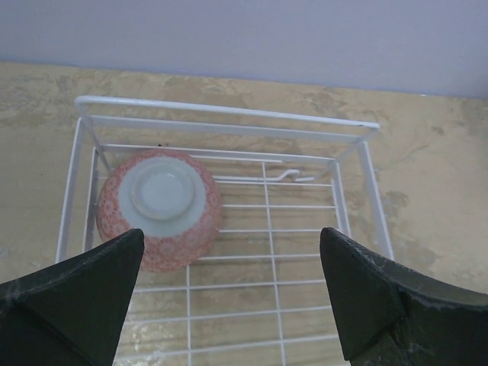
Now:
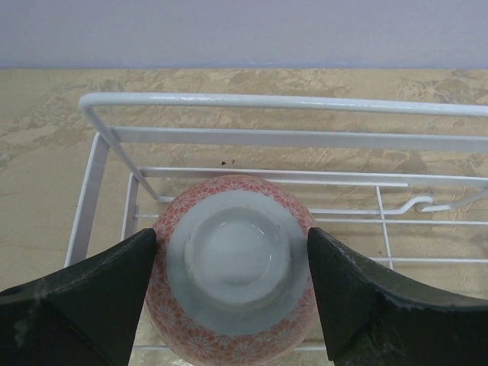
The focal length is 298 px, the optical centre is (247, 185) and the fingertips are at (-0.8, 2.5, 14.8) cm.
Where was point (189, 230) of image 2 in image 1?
[132, 179]
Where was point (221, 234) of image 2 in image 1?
[151, 181]
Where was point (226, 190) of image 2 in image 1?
[155, 156]
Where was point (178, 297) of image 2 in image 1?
[126, 218]
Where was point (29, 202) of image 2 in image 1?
out of view
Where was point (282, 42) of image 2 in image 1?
[205, 58]
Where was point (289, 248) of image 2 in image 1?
[192, 187]
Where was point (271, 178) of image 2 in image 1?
[193, 154]
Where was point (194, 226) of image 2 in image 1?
[135, 177]
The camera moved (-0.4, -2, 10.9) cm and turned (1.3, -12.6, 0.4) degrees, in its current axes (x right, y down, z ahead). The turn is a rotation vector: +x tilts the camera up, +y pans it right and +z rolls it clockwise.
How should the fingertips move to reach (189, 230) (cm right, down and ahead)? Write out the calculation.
In image 1: (132, 179)
Lens distortion: small
Corrected for the turn = (132, 179) rotated by (-1.3, 12.6, -0.4) degrees = (202, 186)
Parallax in y = 186 − 230 = -44 px
Pixels from centre = 186 − 185 = 1 px
Depth = (focal length × move down − pixels from centre × move ahead) ÷ parallax = (298 × (-2) − 1 × 10.9) ÷ (-44) = (-596 − 10.9) ÷ (-44) = -606.9 ÷ (-44) = 13.8 cm
Right of the camera = (x − centre x) × depth ÷ focal length = (189 − 247) × 13.8 ÷ 298 = -2.7 cm
Down from the camera = (y − centre y) × depth ÷ focal length = (230 − 185) × 13.8 ÷ 298 = 2.1 cm
From the fingertips = (right, down, depth) − fingertips = (-2.7, 2.1, 13.8) − (-0.8, 2.5, 14.8) = (-1.9, -0.4, -1.0) cm
Between the fingers? yes
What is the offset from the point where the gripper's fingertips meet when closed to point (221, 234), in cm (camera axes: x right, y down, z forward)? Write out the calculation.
In image 1: (151, 181)
Lens distortion: small
Corrected for the turn = (151, 181) rotated by (-1.3, 12.6, -0.4) degrees = (220, 188)
Parallax in y = 188 − 234 = -46 px
Pixels from centre = 188 − 185 = 3 px
Depth = (focal length × move down − pixels from centre × move ahead) ÷ parallax = (298 × (-2) − 3 × 10.9) ÷ (-46) = (-596 − 32.7) ÷ (-46) = -628.7 ÷ (-46) = 13.7 cm
Right of the camera = (x − centre x) × depth ÷ focal length = (221 − 247) × 13.7 ÷ 298 = -1.2 cm
Down from the camera = (y − centre y) × depth ÷ focal length = (234 − 185) × 13.7 ÷ 298 = 2.3 cm
From the fingertips = (right, down, depth) − fingertips = (-1.2, 2.3, 13.7) − (-0.8, 2.5, 14.8) = (-0.4, -0.2, -1.1) cm
Between the fingers? yes
